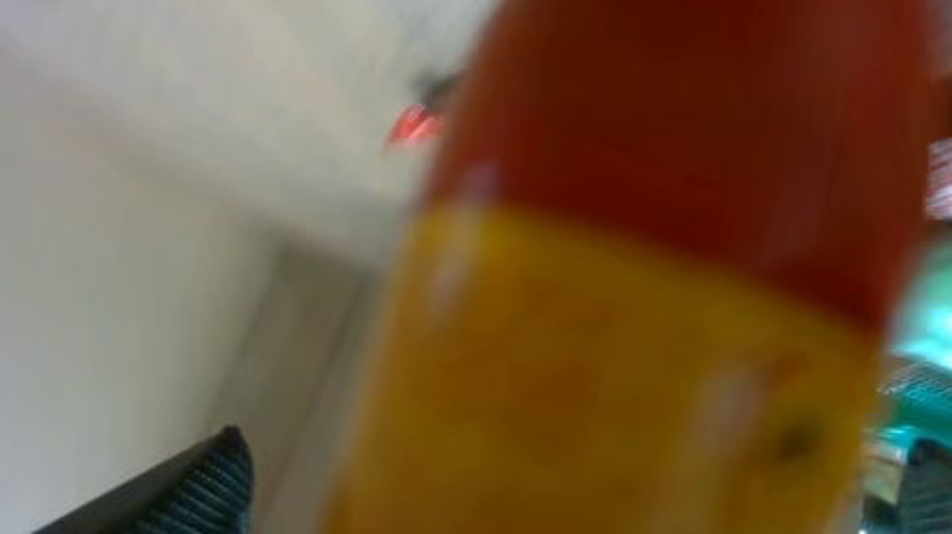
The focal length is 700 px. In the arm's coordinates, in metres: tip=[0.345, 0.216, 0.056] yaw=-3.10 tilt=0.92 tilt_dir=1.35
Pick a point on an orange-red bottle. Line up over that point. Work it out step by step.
Orange-red bottle: at (617, 401)
Going straight down, the gripper lands at: (715, 36)
Offset right in the picture ~ 0.001 m
Offset up in the picture ~ 0.043 m (measured parallel to the ground, though from here the point appears below the landing spot)
Picture right, in the arm's axes = (cos(yaw), sin(yaw)) = (cos(-3.10), sin(-3.10)) = (-0.999, -0.042)
Picture up, in the arm's axes = (-sin(yaw), cos(yaw)) = (0.042, -0.999)
Move = offset right * picture right + offset up * picture up = 0.001 * (-0.999, -0.042) + 0.043 * (0.042, -0.999) = (0.001, -0.043) m
New position = tip + move = (0.345, 0.216) + (0.001, -0.043) = (0.346, 0.173) m
Distance to move = sqrt(0.001**2 + (-0.043)**2) = 0.043 m
Lined up before the move (within 0.02 m)? 0.043 >= 0.02, so no
